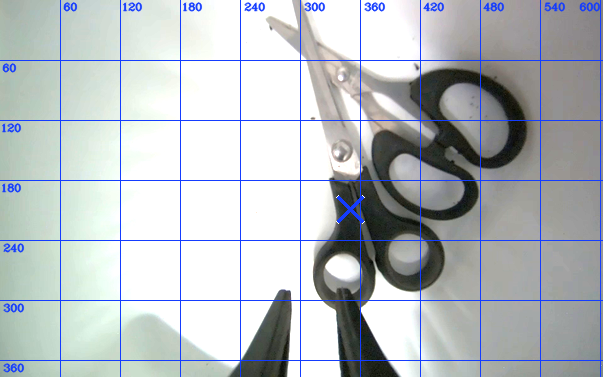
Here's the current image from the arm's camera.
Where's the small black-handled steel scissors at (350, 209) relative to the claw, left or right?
right
